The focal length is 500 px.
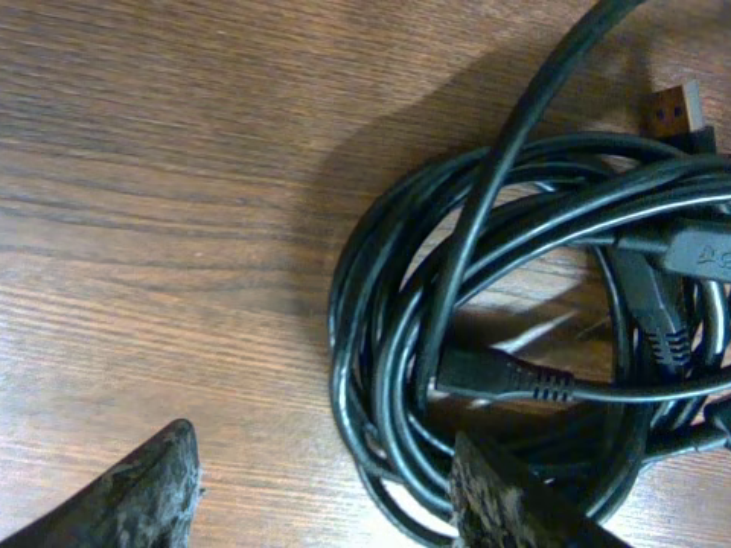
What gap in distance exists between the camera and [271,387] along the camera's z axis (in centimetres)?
15.2

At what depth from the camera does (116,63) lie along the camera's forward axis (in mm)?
120

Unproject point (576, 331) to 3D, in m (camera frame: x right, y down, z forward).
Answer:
(0.068, 0.018, 0.163)

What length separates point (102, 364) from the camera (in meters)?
0.141

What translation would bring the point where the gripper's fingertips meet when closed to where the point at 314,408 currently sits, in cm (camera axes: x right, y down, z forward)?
(-1.0, 0.9, 6.2)

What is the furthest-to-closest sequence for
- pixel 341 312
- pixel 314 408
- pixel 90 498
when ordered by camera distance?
1. pixel 314 408
2. pixel 341 312
3. pixel 90 498

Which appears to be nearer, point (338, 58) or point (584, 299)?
point (338, 58)

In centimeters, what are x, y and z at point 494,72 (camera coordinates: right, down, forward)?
(3.5, -5.5, 13.6)

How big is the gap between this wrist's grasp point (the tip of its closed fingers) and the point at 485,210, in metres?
0.061

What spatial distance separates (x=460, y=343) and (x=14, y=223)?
133 mm

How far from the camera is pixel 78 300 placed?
5.32 inches

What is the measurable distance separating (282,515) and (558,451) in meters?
0.094

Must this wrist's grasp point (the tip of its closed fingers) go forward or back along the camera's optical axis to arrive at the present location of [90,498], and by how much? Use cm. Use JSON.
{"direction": "back", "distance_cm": 3.4}

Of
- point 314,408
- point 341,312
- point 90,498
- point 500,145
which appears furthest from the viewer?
point 314,408

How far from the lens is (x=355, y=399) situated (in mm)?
140

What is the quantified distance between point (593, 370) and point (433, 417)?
56 mm

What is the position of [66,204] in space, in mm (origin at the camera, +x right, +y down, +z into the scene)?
(-80, -19, 128)

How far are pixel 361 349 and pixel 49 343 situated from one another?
9.0 cm

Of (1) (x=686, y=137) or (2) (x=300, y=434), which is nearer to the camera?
(1) (x=686, y=137)

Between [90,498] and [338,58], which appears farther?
[338,58]

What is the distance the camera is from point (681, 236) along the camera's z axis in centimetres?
11.9

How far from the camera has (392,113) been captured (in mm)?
135

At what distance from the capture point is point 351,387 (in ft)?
0.454

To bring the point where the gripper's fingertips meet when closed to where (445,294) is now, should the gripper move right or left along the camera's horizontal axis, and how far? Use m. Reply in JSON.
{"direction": "right", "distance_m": 0.026}

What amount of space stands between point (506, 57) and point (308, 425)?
0.123 metres

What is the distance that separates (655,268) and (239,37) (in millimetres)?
121

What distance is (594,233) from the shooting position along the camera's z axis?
0.123m
